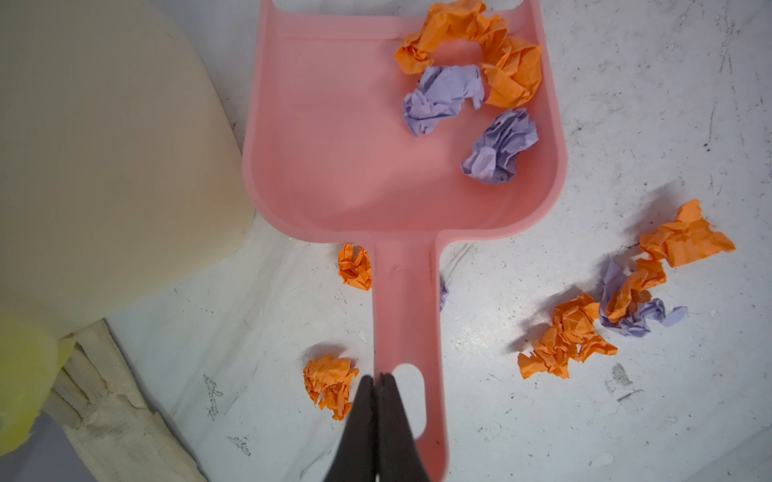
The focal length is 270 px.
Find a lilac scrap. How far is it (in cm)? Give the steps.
Pixel: (448, 84)
Opposite edges: (403, 112), (480, 74)
Apparent size = √((480 - 403)² + (112 - 74)²) = 86 px
True size ≈ 4.1 cm
Depth = focal length · true size / apparent size = 270 · 4.1 / 86 = 12.9 cm
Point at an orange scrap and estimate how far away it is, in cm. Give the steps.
Pixel: (328, 374)
Opposite edges: (305, 382), (349, 390)
Apparent size = √((349 - 305)² + (390 - 382)²) = 45 px
True size ≈ 3.8 cm
Depth = focal length · true size / apparent size = 270 · 3.8 / 45 = 22.8 cm
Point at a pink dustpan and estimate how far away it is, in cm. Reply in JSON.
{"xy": [344, 179], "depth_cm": 14.2}
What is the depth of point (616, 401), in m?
0.206
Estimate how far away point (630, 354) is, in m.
0.198
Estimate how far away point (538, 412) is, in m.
0.217
